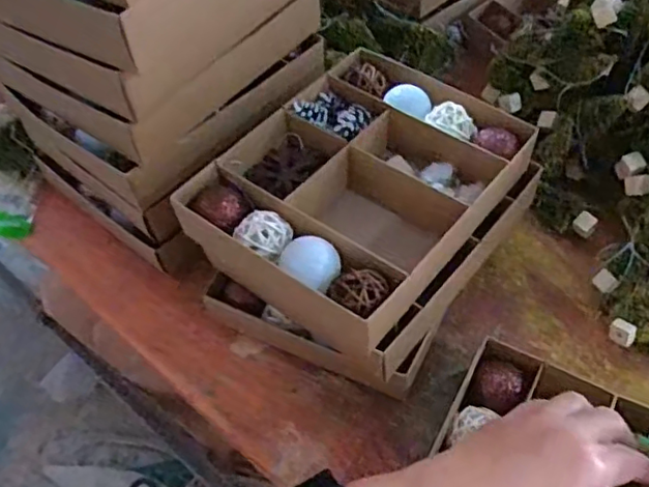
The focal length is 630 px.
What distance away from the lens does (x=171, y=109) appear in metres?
0.436

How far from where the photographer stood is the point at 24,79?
504 millimetres

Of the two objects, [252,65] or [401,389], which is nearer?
[401,389]

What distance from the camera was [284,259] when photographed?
1.314 feet

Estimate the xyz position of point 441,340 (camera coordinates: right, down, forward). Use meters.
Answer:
(0.091, 0.075, 0.487)

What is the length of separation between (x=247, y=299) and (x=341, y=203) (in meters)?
0.104

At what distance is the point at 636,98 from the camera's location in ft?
1.605

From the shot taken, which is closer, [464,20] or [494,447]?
[494,447]

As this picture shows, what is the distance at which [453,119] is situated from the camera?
1.517 feet

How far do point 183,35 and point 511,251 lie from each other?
1.020 feet

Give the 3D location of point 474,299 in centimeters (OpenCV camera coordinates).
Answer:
(12.2, 4.6, 50.5)

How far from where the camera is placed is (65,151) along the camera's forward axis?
0.557 meters

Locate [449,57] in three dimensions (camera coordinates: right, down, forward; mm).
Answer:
(128, -189, 638)

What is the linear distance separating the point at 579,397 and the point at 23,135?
0.517m

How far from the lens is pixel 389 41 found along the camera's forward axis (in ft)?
2.076

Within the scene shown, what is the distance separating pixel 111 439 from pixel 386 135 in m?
0.962

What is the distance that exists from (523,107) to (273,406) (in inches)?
13.35

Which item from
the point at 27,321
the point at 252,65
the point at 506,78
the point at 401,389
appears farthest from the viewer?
the point at 27,321

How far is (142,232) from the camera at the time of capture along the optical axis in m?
0.491

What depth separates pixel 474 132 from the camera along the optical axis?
0.464 metres

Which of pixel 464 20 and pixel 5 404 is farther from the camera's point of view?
pixel 5 404

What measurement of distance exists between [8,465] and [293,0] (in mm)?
1047

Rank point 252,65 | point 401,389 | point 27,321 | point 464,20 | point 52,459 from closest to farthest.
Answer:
point 401,389 → point 252,65 → point 464,20 → point 52,459 → point 27,321
